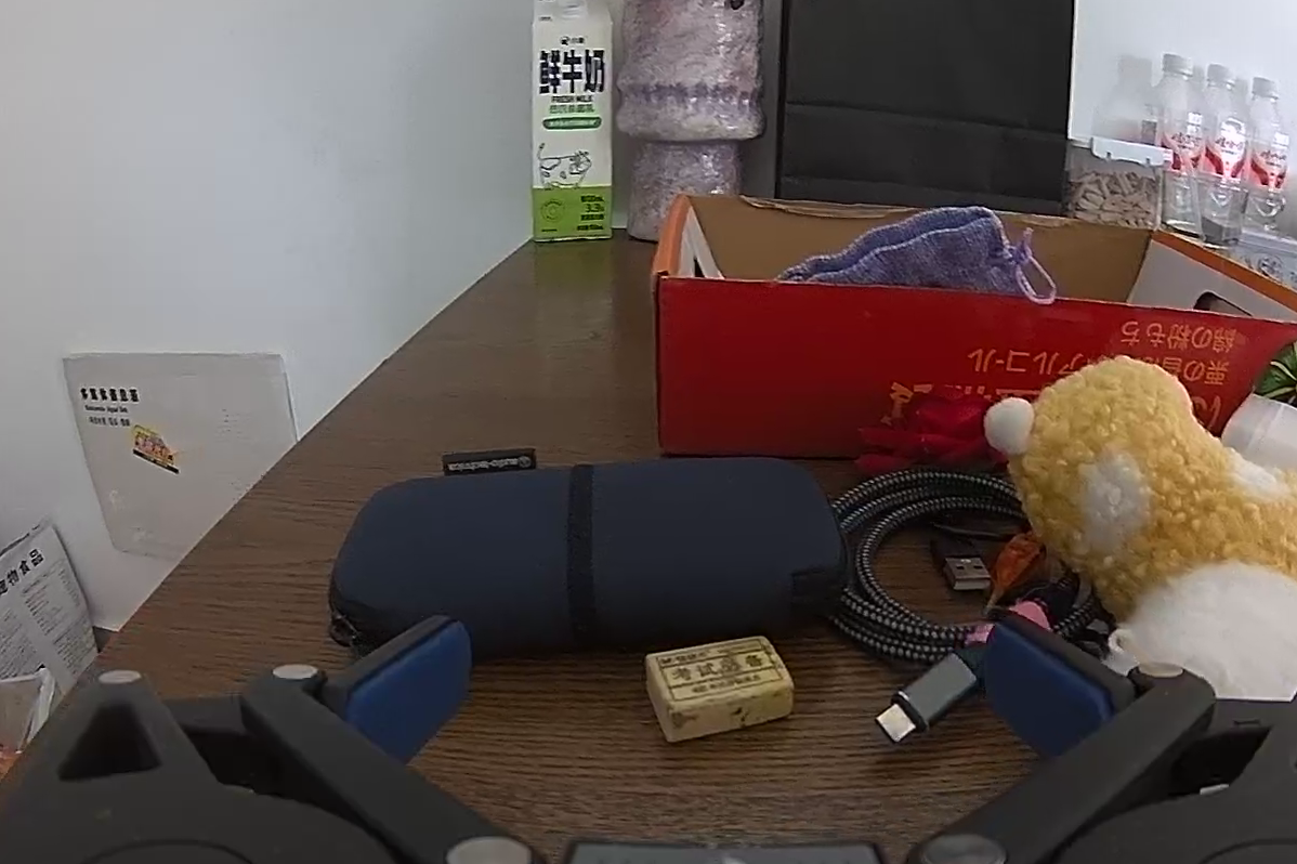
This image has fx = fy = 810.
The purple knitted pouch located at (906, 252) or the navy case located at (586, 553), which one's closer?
That would be the navy case.
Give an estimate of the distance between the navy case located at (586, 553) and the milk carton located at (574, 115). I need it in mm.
About 575 millimetres, straight-line.
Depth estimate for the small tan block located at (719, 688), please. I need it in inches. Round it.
About 7 inches from the camera.
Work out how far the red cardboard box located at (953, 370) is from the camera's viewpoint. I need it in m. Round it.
0.30 metres, roughly.
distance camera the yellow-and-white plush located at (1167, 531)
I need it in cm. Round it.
18 centimetres or so.
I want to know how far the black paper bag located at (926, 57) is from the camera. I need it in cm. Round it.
I'd estimate 64 centimetres.
